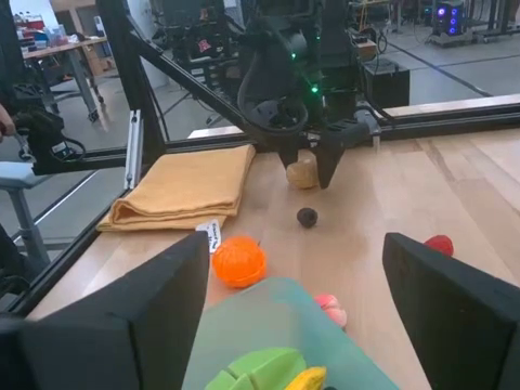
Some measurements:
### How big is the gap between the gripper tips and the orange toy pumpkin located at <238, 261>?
Close to 23.5 cm.

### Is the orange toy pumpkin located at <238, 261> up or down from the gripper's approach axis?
It's down.

